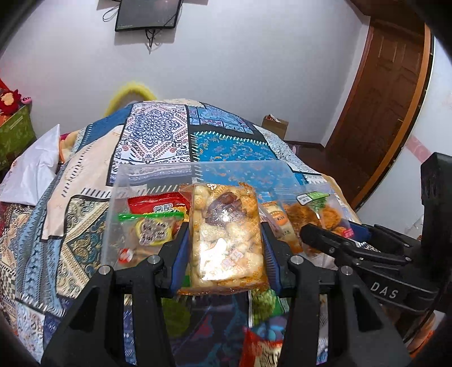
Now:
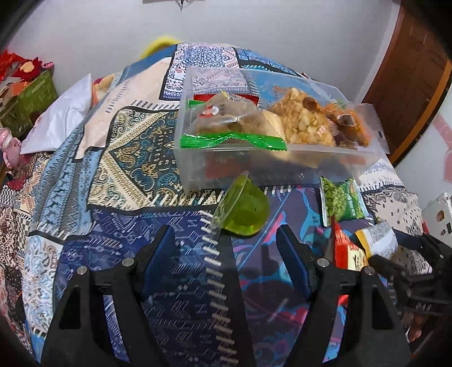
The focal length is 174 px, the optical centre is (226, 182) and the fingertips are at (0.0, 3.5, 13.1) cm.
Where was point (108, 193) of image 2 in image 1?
[70, 286]
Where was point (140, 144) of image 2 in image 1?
[90, 238]
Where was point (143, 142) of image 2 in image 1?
[93, 236]
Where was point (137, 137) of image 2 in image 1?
[88, 229]
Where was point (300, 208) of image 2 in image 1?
[225, 313]
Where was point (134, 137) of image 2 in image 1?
[85, 228]
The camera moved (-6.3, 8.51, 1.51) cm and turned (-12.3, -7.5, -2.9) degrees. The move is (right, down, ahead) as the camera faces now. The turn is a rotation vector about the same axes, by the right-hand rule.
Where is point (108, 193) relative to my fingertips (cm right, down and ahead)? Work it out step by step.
Match in image 1: (70, 286)
Lens distortion: too large to triangulate
Depth ≈ 16.7 cm
Right of the camera ≈ -13.6 cm
Down from the camera ≈ 1.3 cm
Offset = (right, down, depth) - fingertips = (-13.6, 1.3, 16.7) - (0.0, 3.5, 13.1) = (-13.6, -2.2, 3.6) cm
Would the fingertips close on that exact spot? no
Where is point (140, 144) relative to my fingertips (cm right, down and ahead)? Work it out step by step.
Match in image 1: (90, 238)
Lens distortion: too large to triangulate
Depth ≈ 22.2 cm
Right of the camera ≈ -12.2 cm
Down from the camera ≈ -5.4 cm
Offset = (right, down, depth) - fingertips = (-12.2, -5.4, 22.2) - (0.0, 3.5, 13.1) = (-12.2, -8.9, 9.1) cm
Would the fingertips close on that exact spot? no
